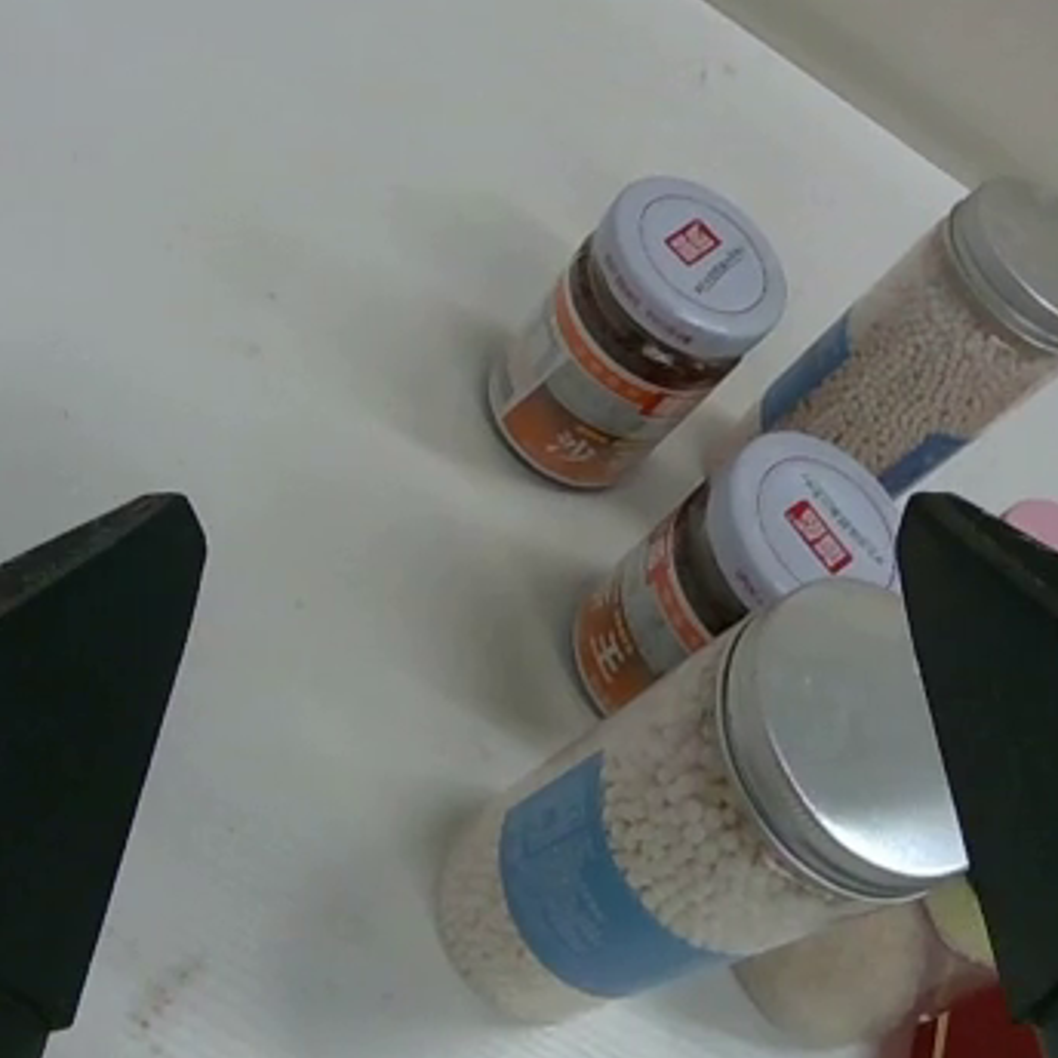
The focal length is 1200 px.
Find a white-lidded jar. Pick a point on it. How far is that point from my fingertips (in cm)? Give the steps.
Where the fingertips would meet: pixel (544, 523), depth ≈ 14.9 cm
White-lidded jar: pixel (795, 512), depth ≈ 31.4 cm
Ahead = object depth − fingertip depth = 31.4 − 14.9 = 16.5 cm
Right of the fingertips ≈ 6.0 cm
Down from the fingertips ≈ 1.5 cm
Straight-line distance = √(ahead² + right² + down²) = √(16.5² + 6.0² + 1.5²) = 17.6 cm
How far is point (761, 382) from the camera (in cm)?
48.3
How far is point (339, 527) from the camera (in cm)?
36.0
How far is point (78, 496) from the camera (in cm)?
32.8
